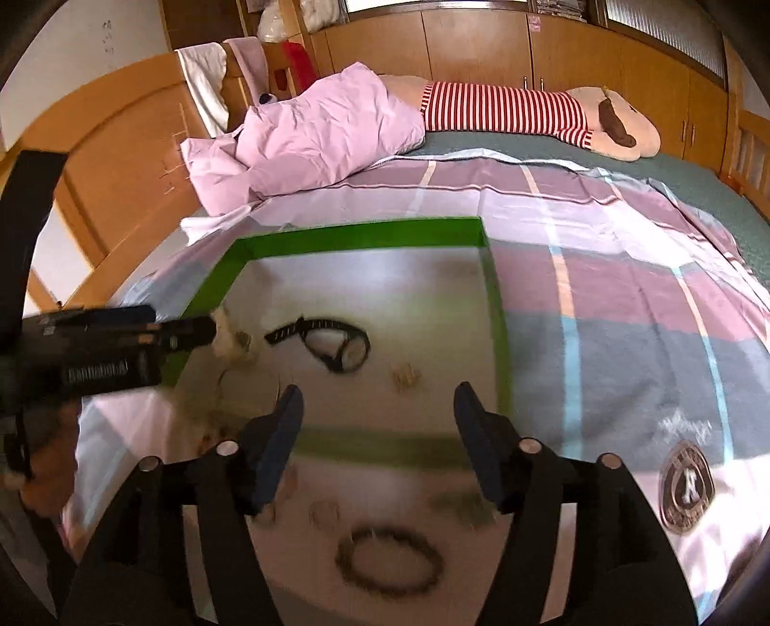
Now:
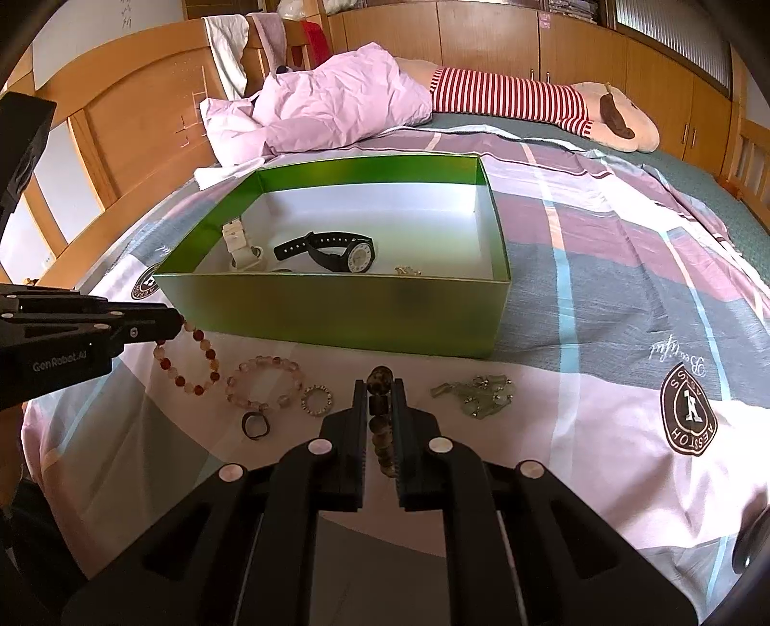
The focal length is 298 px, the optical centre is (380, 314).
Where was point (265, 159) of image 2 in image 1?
[251, 206]
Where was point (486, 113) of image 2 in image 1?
[482, 130]
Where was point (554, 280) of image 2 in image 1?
[562, 361]
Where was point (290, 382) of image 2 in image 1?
[295, 494]
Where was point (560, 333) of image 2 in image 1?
[565, 431]
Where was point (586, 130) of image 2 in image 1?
[586, 141]
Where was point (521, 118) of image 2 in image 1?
[518, 132]
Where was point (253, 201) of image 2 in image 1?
[240, 270]
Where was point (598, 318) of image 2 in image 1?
[607, 405]
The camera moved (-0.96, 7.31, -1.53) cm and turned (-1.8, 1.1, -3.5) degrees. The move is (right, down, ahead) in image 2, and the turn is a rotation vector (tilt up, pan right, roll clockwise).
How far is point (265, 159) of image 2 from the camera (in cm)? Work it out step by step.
Same point in image 1: (251, 206)
Lens distortion: too large to triangulate
Estimated depth ≈ 48.8 cm
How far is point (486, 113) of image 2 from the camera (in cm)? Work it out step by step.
Same point in image 1: (482, 130)
Lens distortion: too large to triangulate
Estimated depth ≈ 72.7 cm
